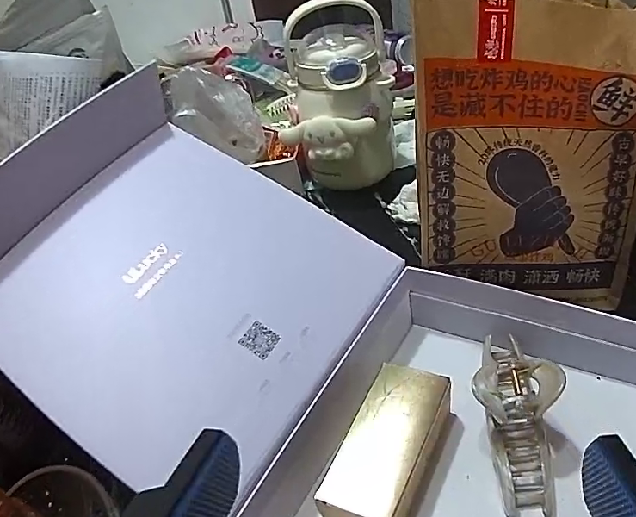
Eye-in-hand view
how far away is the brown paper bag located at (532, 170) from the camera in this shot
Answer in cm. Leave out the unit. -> 30.6
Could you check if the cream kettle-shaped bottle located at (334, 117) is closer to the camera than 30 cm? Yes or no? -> No.
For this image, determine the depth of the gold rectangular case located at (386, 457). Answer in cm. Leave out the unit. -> 26.7
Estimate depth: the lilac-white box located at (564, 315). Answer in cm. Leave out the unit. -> 30.7
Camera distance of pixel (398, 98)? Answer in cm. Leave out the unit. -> 67.8
